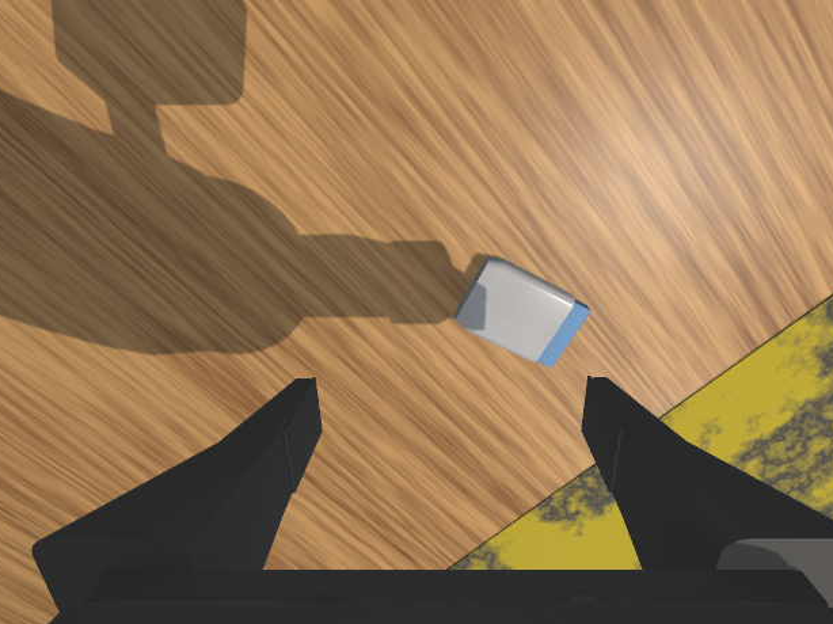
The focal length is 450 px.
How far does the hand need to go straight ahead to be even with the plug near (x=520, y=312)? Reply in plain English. 6.2cm in the pointing direction.
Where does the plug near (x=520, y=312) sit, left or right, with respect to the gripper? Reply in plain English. From what I can see, right.
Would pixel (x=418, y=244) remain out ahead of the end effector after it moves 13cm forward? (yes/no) No
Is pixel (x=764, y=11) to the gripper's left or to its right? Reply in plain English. Looks like right.
